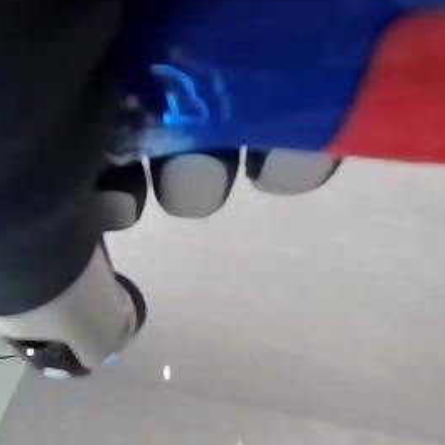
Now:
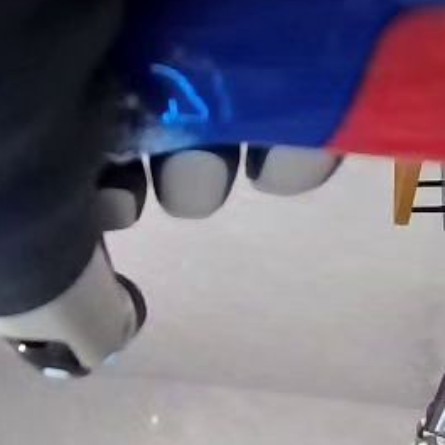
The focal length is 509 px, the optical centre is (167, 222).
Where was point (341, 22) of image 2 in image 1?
on the gripper
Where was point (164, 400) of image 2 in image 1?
[261, 429]
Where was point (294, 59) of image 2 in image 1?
on the gripper
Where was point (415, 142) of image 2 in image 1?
on the gripper
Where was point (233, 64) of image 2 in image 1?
on the gripper
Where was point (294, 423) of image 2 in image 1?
out of view
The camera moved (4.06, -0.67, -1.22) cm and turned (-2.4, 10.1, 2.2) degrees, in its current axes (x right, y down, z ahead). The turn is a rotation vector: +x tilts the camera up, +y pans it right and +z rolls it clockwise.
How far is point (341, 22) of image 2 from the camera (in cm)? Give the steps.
Same point in image 1: it moves with the camera, so can't triangulate
Estimated depth ~ 7.5 cm
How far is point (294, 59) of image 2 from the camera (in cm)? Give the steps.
Same point in image 1: it moves with the camera, so can't triangulate
Estimated depth ~ 7.9 cm
